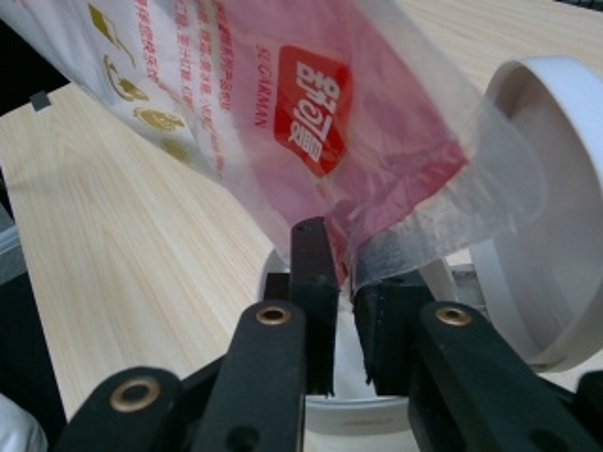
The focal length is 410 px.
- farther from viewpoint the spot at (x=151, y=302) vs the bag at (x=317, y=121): the spot at (x=151, y=302)
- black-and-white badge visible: no
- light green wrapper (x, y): light green wrapper not visible
